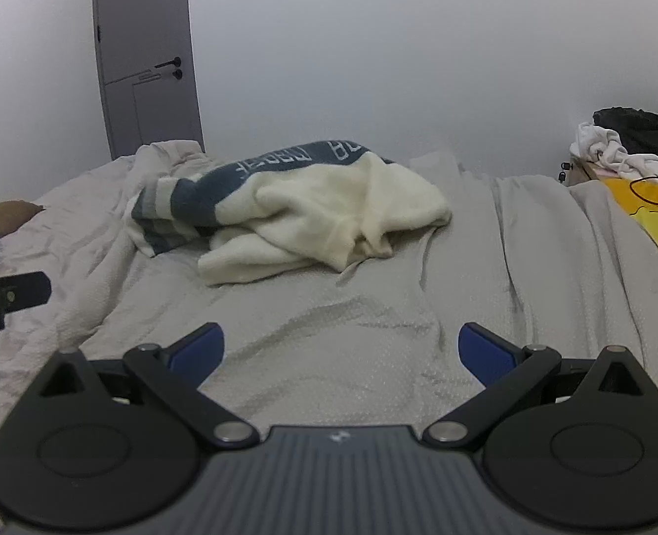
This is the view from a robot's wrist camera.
1. what is distance of pixel 27,233 to the camera
Reply in plain English.
The camera is separated from pixel 27,233 by 67.5cm.
2. What depth does the camera see pixel 289,132 at? Reply in plain English.
From the lens, pixel 289,132 is about 148.1cm away.
3. Looking at this photo, what's the depth of pixel 35,164? Reply in plain English.
Along the camera's viewing axis, pixel 35,164 is 153.0cm out.
4. Depth estimate for pixel 194,205, please. Reply in plain English.
The distance from the camera to pixel 194,205 is 60.2cm.
5. How far back from the lens is pixel 344,249? Reply in plain English.
The camera is separated from pixel 344,249 by 60.5cm.
6. is pixel 521,199 further away than 80cm from cam
Nope
7. How far from the camera would you say pixel 97,347 is? Reply in plain English.
Pixel 97,347 sits 45.2cm from the camera.
